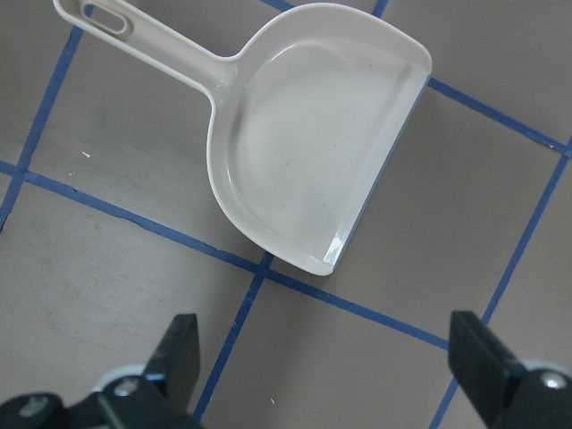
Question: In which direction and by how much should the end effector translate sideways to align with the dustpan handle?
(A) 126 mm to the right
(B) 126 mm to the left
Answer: B

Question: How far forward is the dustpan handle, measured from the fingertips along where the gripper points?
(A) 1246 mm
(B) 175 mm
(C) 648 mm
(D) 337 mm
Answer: B

